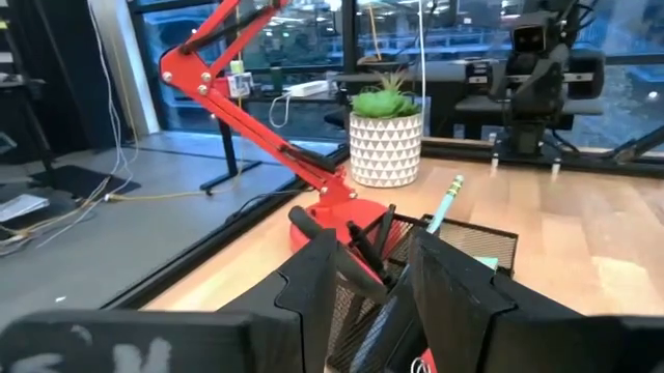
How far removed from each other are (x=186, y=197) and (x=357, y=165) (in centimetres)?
255.3

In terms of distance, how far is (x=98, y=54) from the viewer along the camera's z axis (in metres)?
3.94

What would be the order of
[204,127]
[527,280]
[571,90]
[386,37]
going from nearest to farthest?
[527,280]
[571,90]
[386,37]
[204,127]

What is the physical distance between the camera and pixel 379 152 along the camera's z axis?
58.2 cm

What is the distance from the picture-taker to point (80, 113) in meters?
3.82

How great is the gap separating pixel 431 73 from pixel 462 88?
112 millimetres

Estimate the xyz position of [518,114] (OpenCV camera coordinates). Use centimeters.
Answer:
(35.5, -14.7, 64.6)

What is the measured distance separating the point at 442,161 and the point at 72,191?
11.152 feet

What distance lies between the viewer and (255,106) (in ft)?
8.11

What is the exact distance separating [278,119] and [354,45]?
127.8cm

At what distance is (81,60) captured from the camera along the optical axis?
3.79 meters

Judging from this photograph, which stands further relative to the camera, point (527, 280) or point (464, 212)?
point (464, 212)

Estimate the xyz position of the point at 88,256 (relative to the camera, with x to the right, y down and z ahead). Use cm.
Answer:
(-150.6, 40.5, 203.3)

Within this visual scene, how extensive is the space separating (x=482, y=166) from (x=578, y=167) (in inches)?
6.58

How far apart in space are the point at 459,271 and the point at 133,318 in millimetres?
63

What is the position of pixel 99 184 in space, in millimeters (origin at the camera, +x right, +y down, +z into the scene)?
(-2181, -49, 3078)

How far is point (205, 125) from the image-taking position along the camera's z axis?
4.52 m

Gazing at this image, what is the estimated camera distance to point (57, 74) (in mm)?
3642

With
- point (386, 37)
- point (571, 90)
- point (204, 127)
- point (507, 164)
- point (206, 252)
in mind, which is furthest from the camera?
point (204, 127)

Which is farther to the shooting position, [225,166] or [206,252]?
[225,166]

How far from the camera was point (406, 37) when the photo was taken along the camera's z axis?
9.748ft

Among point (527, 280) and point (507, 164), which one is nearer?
point (527, 280)

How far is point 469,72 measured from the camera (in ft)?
1.86
